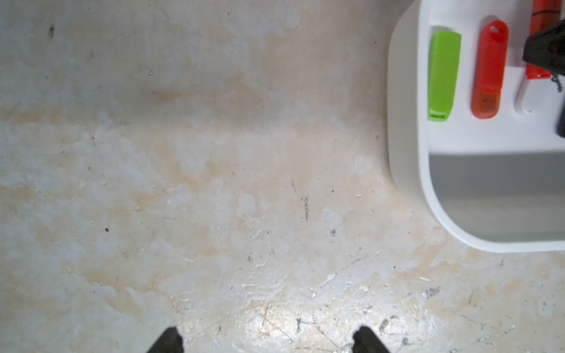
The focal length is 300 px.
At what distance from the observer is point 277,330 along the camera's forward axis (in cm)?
22.8

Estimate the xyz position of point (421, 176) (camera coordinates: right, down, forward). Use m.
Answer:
(0.073, 0.000, 0.158)

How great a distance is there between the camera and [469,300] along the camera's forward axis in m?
0.236

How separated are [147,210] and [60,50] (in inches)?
4.73

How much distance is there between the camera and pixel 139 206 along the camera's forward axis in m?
0.214

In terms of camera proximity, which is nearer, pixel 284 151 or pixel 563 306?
pixel 284 151

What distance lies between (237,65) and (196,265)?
0.140 metres

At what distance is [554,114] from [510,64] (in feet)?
0.165

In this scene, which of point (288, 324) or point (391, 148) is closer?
point (391, 148)

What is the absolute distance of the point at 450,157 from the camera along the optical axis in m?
0.224

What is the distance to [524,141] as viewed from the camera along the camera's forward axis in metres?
0.227

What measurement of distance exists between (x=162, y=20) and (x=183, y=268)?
0.547 feet

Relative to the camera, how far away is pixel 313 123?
21.8cm

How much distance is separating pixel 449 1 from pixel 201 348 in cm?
29.6

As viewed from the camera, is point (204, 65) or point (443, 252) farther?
point (443, 252)

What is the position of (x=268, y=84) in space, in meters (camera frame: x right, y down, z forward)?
(-0.011, -0.062, 0.214)

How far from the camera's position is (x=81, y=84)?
0.206 meters

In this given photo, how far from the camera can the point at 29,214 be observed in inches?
8.27

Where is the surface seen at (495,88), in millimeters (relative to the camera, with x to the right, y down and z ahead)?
(152, -59, 213)

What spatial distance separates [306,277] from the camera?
0.743 feet

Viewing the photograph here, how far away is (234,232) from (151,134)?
89 mm
